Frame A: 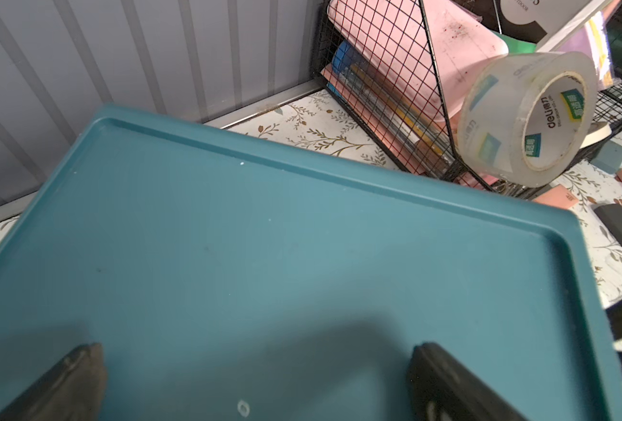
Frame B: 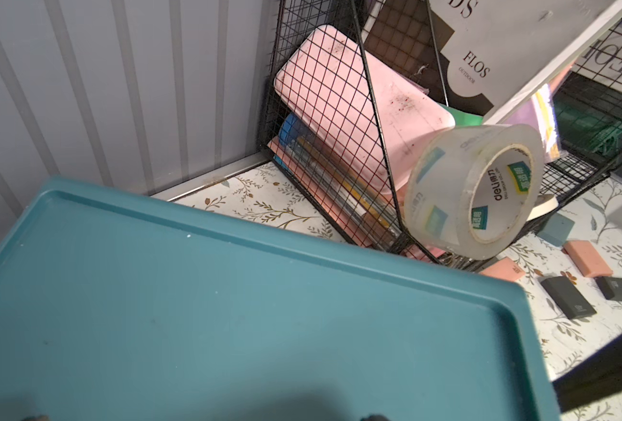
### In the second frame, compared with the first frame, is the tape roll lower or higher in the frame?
Lower.

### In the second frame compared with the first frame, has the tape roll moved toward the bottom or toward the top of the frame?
Toward the bottom.

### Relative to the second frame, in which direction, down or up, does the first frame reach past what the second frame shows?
Down.

